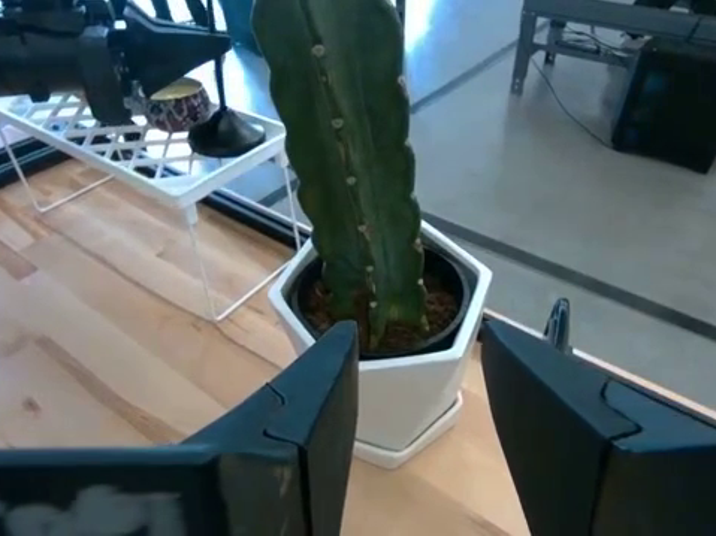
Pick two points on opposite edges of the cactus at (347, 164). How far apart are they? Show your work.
Real size ≈ 6.1 cm
Endpoints: (299, 177), (410, 148)
Apparent size = √((410 − 299)² + (177 − 148)²) = 115 px
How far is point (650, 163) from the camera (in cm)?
233.9
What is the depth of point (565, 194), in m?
2.144
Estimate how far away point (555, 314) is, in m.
0.439
